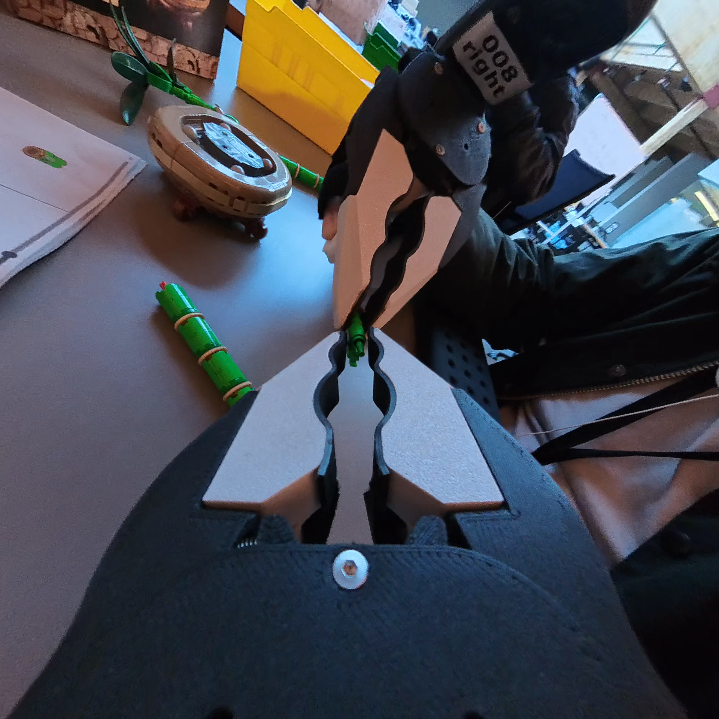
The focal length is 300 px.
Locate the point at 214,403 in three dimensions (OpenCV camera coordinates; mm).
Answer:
(-84, 25, 175)

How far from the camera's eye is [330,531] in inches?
6.75

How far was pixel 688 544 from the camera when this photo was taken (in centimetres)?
21.9

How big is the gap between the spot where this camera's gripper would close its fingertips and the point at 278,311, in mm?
112

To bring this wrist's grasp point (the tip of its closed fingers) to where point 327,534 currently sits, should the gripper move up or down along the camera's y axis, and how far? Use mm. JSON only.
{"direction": "down", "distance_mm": 112}

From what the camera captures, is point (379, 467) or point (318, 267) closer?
point (379, 467)

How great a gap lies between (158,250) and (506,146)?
972 millimetres

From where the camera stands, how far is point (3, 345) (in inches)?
5.37

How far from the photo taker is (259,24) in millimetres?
373

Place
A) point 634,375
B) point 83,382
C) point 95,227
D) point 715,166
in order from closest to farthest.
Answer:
point 83,382
point 95,227
point 634,375
point 715,166

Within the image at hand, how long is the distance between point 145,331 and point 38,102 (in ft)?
0.686

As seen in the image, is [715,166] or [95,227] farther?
[715,166]

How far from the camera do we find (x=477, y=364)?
33.1 centimetres

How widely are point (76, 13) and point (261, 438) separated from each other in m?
0.449

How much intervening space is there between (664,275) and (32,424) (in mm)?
494

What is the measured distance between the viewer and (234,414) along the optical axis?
0.087 meters

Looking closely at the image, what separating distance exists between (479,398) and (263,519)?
271mm

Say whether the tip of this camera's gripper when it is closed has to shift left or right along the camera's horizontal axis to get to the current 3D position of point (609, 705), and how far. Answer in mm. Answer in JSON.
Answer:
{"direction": "right", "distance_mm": 32}

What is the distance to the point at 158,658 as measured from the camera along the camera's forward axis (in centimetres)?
4.1

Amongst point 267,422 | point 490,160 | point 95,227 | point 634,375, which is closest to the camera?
point 267,422

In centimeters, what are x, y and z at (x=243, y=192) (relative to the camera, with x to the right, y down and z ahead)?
(-8.3, -12.0, 21.6)

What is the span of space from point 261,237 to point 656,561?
1.341 feet

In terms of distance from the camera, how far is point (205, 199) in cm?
21.5

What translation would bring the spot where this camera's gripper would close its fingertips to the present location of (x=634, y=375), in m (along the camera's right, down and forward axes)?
(0.266, 0.030, 0.138)

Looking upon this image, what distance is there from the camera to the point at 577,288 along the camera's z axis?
1.155 ft

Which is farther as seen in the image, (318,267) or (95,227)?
(318,267)

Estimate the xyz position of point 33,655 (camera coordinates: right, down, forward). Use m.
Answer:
(-0.107, 0.097, 0.099)
